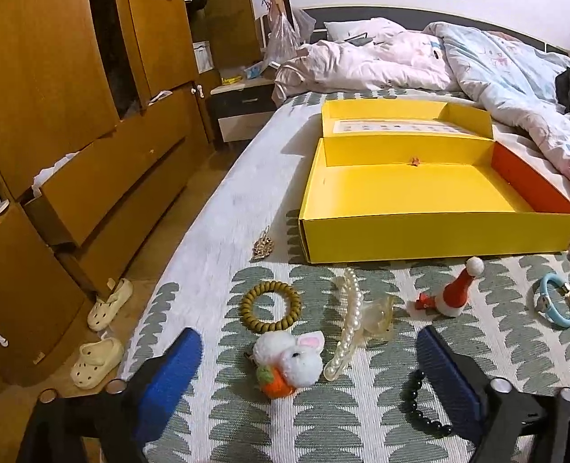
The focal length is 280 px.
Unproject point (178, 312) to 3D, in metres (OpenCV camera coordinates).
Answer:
(-0.117, 0.086, 0.276)

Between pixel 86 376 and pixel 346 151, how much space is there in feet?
3.124

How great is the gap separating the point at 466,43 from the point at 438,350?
1.375 metres

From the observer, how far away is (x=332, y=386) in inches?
7.31

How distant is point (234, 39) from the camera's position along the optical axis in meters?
1.551

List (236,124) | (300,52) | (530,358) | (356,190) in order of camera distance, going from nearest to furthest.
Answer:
(530,358) < (356,190) < (300,52) < (236,124)

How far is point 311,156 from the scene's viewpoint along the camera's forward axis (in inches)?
19.26

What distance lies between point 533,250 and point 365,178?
27.1 centimetres

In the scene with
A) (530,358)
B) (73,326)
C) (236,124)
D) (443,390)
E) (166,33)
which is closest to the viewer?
(443,390)

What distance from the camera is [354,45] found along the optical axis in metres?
1.021

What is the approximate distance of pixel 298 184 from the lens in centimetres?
41.8

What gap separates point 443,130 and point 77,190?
36.25 inches

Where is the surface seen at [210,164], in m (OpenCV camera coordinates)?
(-0.472, -0.428, 1.692)

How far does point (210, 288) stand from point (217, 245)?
7.2cm

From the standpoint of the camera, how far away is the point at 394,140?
0.433 m

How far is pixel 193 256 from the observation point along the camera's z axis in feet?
1.170

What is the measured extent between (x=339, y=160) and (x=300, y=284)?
0.280 m

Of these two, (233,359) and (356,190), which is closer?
(233,359)

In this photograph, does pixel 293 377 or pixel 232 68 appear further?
pixel 232 68

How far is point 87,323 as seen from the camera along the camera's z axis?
80.8 cm

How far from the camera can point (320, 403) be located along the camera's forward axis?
0.173 metres

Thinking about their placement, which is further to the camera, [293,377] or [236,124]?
[236,124]

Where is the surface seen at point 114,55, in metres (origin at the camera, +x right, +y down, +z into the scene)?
(-0.727, -0.755, 0.831)
